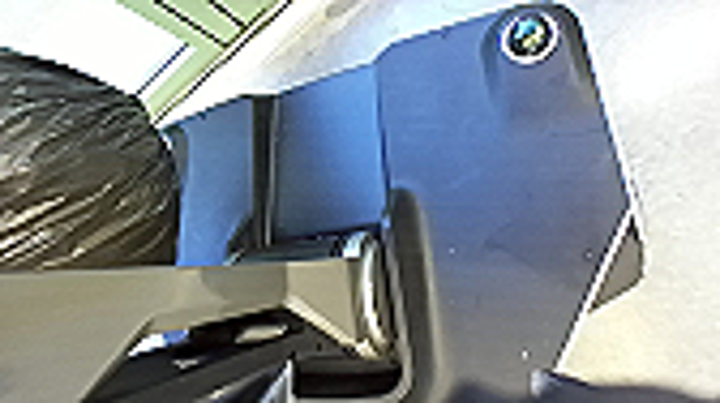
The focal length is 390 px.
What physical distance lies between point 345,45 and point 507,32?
479 millimetres

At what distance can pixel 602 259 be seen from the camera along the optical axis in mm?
360

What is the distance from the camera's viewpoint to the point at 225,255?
537mm

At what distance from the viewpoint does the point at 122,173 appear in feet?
1.00

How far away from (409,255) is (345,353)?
0.401 feet

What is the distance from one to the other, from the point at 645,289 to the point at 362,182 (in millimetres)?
469

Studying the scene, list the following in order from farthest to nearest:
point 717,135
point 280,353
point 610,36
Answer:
point 610,36
point 717,135
point 280,353

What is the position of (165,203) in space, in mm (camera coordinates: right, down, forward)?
(-168, 2, 335)

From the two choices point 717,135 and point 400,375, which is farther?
point 717,135

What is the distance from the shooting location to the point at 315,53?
862 millimetres

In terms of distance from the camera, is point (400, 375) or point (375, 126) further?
point (375, 126)

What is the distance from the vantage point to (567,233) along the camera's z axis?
0.38 meters

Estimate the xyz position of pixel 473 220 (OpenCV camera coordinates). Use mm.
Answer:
(121, 21, 409)

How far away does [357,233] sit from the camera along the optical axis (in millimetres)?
413

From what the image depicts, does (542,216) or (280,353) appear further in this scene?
(542,216)

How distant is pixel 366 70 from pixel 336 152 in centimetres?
11.4

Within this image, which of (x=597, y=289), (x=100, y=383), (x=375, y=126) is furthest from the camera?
(x=375, y=126)

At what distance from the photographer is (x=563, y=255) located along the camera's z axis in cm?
37.4

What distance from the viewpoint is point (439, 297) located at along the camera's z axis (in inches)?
16.03

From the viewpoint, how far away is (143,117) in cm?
34.8

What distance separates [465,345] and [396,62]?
0.33m

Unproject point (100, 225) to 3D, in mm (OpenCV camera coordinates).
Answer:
(-197, 18, 295)

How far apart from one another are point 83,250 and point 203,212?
280 mm
